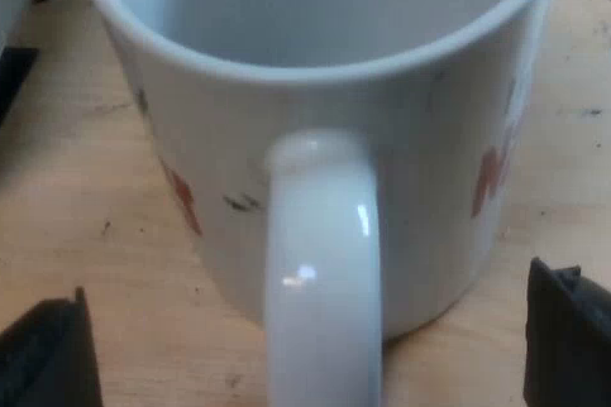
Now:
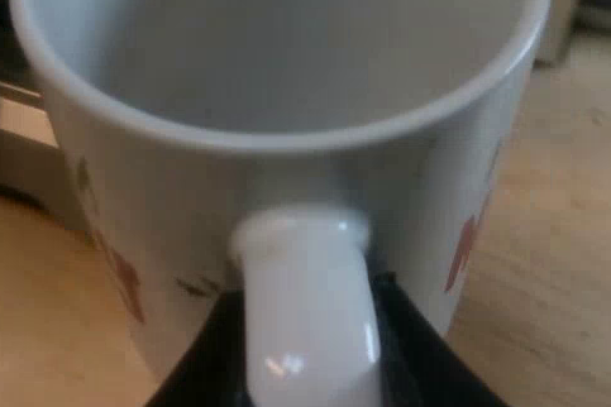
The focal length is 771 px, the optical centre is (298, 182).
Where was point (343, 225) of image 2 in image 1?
moved
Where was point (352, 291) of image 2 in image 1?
moved
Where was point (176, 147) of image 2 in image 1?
moved
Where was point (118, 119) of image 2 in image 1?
moved
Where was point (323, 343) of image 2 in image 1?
moved
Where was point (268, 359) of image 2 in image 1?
moved
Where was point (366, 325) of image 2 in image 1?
moved
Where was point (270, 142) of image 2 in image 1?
moved
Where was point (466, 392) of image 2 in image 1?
on the gripper
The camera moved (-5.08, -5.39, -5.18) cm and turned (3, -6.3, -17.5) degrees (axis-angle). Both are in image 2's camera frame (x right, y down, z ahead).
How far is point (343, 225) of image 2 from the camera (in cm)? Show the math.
Match in image 1: it moved, so can't triangulate
Depth ≈ 10.6 cm
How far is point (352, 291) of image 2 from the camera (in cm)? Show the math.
Match in image 1: it moved, so can't triangulate
Depth ≈ 9.7 cm
